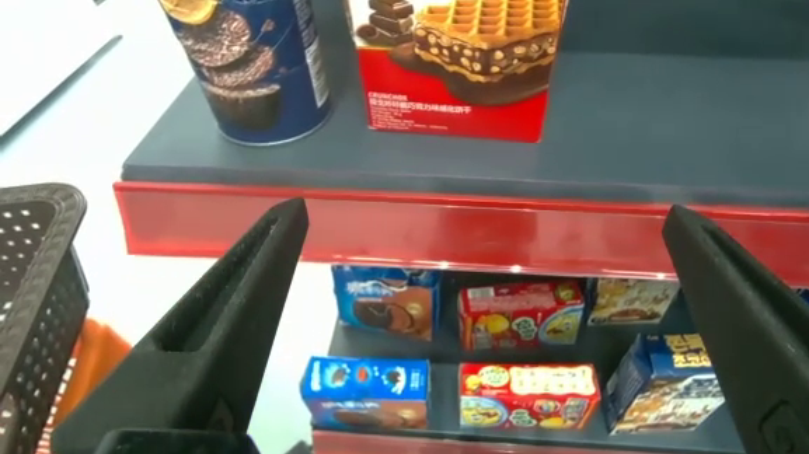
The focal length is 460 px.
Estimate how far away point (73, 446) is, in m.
0.062
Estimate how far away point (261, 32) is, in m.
0.204
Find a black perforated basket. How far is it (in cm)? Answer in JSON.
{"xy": [31, 308], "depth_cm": 24.2}
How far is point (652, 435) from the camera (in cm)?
51.8
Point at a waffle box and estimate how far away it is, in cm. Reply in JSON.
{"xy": [454, 56], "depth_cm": 21.2}
